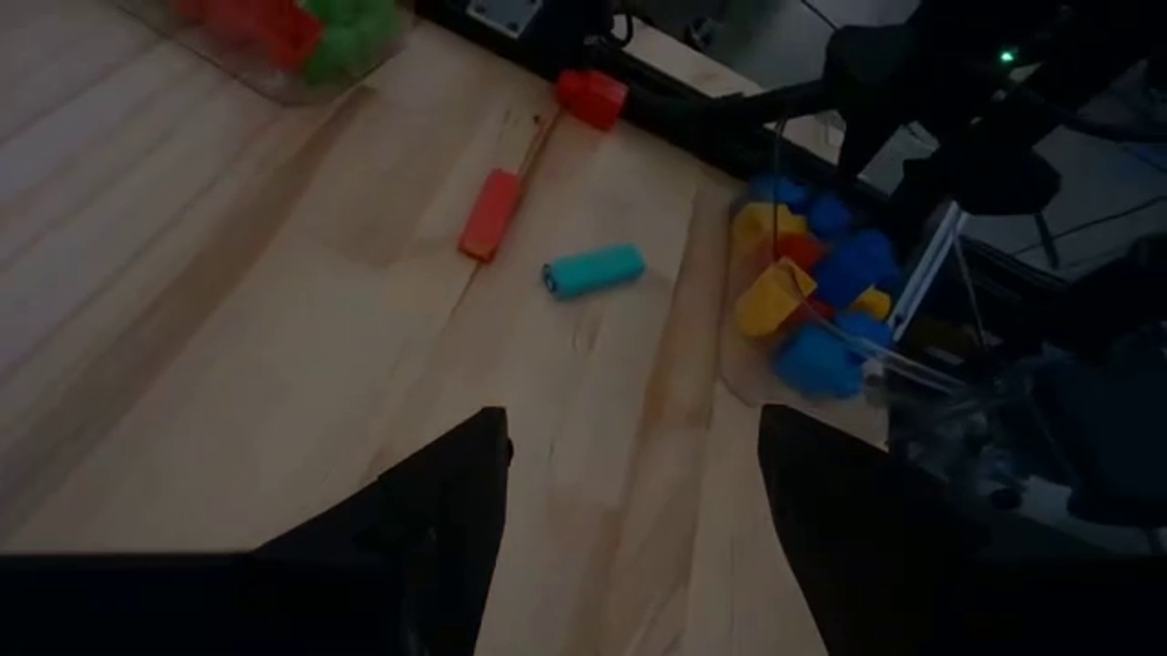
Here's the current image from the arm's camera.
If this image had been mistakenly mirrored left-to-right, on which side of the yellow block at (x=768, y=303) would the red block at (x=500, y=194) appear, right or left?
right
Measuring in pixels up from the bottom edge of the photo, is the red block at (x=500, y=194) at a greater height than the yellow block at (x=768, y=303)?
yes
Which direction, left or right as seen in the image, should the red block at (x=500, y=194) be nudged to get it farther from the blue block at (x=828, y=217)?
left
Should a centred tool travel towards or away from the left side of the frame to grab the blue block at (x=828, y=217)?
away from
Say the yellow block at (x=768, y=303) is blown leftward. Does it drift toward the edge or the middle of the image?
the middle
